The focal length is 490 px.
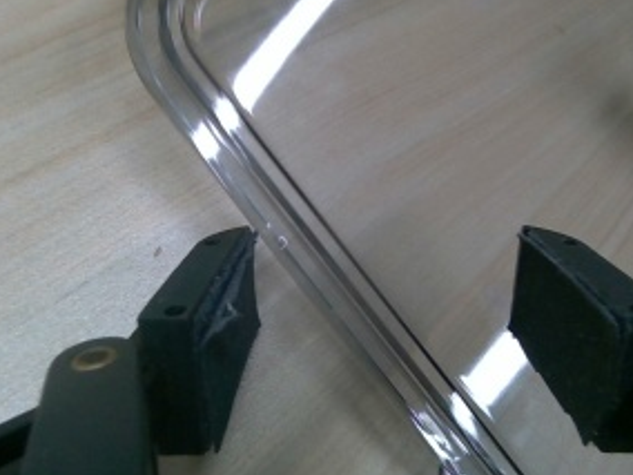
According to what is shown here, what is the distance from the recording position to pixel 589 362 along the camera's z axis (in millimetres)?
71

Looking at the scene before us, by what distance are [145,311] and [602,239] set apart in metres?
0.142

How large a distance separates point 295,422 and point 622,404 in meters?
0.063

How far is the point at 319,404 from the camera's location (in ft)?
0.351

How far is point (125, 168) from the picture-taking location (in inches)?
4.54

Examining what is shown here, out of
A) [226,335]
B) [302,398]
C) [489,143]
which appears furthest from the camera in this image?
[489,143]

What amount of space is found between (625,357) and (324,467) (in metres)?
0.065

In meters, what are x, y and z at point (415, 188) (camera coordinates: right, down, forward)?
(0.028, -0.014, 0.137)

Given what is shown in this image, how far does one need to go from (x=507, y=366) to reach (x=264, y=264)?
6.8cm

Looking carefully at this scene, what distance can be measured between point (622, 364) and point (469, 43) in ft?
0.445

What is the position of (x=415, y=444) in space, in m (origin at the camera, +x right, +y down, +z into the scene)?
(0.023, 0.047, 0.109)

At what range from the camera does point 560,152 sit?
0.160 m

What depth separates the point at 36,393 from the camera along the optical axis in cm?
9.4

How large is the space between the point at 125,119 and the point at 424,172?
8.1cm

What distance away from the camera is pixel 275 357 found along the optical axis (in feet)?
0.356

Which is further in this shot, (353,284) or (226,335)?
(353,284)

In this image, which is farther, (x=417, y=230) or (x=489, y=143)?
(x=489, y=143)

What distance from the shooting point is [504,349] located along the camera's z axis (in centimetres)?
12.5

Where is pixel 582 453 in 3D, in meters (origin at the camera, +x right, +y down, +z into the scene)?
(0.068, 0.055, 0.120)

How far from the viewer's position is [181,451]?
2.75 inches

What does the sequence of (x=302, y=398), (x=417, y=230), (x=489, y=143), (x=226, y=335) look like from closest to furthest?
(x=226, y=335), (x=302, y=398), (x=417, y=230), (x=489, y=143)

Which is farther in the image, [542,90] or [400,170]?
[542,90]

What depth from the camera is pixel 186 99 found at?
0.127 m
